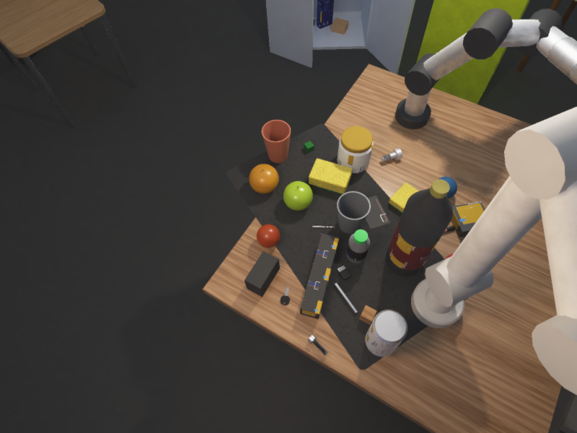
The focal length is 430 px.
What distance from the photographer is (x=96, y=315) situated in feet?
5.452

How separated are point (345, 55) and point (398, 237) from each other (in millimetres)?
1748

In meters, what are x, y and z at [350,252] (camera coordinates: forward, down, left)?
(0.982, 0.084, -0.142)

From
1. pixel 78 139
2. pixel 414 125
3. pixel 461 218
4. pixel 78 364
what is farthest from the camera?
pixel 78 139

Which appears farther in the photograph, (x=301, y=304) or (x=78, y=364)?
(x=78, y=364)

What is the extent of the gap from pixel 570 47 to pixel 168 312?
4.924 ft

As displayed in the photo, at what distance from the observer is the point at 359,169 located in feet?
3.668

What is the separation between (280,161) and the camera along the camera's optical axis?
115.7 cm

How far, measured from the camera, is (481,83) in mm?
2016

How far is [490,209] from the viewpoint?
60.1cm

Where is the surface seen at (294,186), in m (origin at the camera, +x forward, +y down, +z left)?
(1.043, -0.073, -0.015)

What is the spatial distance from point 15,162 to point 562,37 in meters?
2.227

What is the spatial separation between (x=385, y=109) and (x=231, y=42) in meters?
1.499

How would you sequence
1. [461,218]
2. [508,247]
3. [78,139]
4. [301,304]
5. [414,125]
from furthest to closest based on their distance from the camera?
[78,139] > [414,125] > [461,218] > [301,304] > [508,247]

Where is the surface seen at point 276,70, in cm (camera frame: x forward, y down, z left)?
(231.4, -79.5, 6.5)

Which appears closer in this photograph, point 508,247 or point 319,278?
point 508,247

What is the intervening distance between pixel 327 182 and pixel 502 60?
70.10 inches

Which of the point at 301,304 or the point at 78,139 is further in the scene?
the point at 78,139

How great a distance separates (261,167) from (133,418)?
1031 mm

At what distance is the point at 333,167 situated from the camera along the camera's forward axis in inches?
43.41

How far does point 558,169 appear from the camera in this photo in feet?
1.449

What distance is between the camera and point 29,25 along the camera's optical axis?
183.9cm

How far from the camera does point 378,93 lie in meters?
1.282
